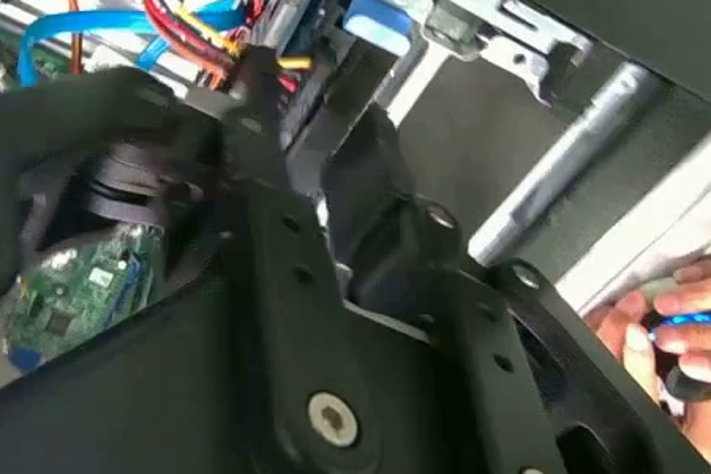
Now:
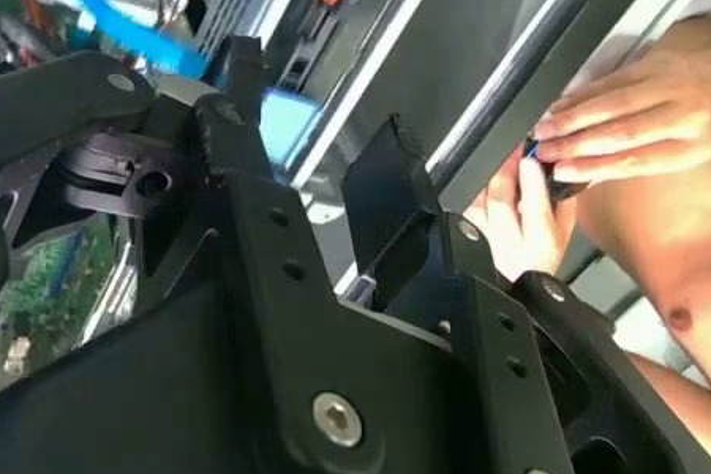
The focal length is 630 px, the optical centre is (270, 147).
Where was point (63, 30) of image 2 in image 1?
hidden
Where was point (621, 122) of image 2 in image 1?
out of view
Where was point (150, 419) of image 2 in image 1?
on the gripper
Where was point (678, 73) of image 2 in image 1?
out of view
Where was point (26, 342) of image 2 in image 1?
hidden
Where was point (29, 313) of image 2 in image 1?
hidden
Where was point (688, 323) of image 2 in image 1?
out of view
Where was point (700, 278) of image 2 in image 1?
out of view
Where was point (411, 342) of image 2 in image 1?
on the gripper
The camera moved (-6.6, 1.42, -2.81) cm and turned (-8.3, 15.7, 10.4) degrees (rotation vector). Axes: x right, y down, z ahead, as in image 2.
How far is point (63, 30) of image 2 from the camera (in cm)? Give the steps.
In image 1: hidden, so can't triangulate
Estimated depth ≈ 27.5 cm
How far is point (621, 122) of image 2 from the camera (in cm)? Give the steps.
In image 1: out of view, so can't triangulate
Estimated depth ≈ 43.8 cm
